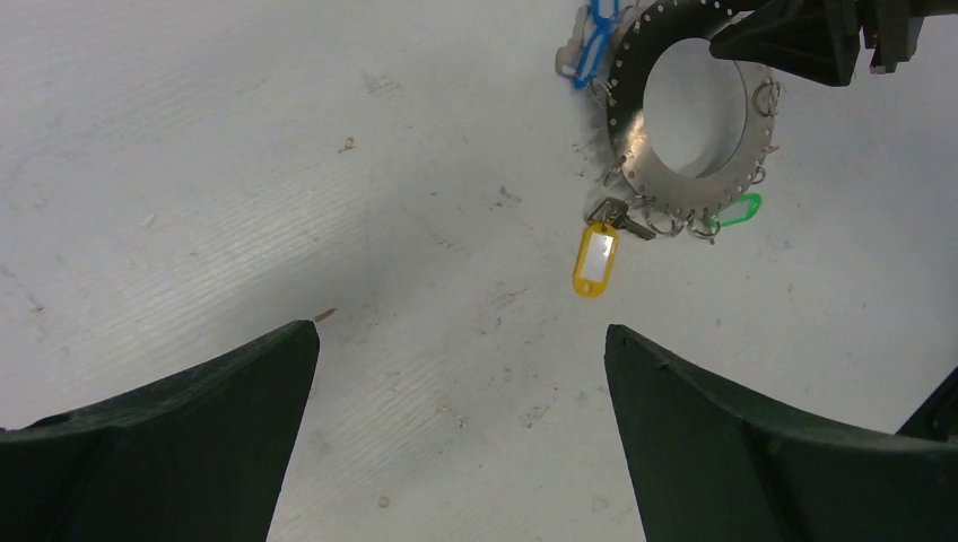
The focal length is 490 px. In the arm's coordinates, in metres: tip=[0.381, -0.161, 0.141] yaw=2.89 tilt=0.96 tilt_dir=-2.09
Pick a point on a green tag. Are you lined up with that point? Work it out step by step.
Green tag: pixel (740, 210)
Spot straight below the gripper: (386, 313)
Error right in the image: about 0.261 m
Error up in the image: about 0.073 m
Image right, in the arm's axes = (cos(yaw), sin(yaw)) = (cos(2.89), sin(2.89)) = (-0.969, 0.249)
Image up, in the arm's axes = (-sin(yaw), cos(yaw)) = (-0.249, -0.969)
Move = error right * image right + error up * image up = 0.261 * (-0.969, 0.249) + 0.073 * (-0.249, -0.969) = (-0.271, -0.006) m
Goal = tip + move = (0.381, -0.161) + (-0.271, -0.006) = (0.110, -0.167) m
Distance to move = sqrt((-0.271)^2 + (-0.006)^2) = 0.271 m
Lined up (within 0.02 m)? 0.271 >= 0.02, so no
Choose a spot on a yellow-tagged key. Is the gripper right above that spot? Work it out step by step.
Yellow-tagged key: pixel (595, 260)
Spot straight below the gripper: (386, 313)
Error right in the image: about 0.135 m
Error up in the image: about 0.033 m
Image right, in the arm's axes = (cos(yaw), sin(yaw)) = (cos(2.89), sin(2.89)) = (-0.969, 0.249)
Image up, in the arm's axes = (-sin(yaw), cos(yaw)) = (-0.249, -0.969)
Move = error right * image right + error up * image up = 0.135 * (-0.969, 0.249) + 0.033 * (-0.249, -0.969) = (-0.139, 0.002) m
Goal = tip + move = (0.381, -0.161) + (-0.139, 0.002) = (0.242, -0.159) m
Distance to move = sqrt((-0.139)^2 + 0.002^2) = 0.139 m
Lined up (within 0.02 m)? 0.139 >= 0.02, so no
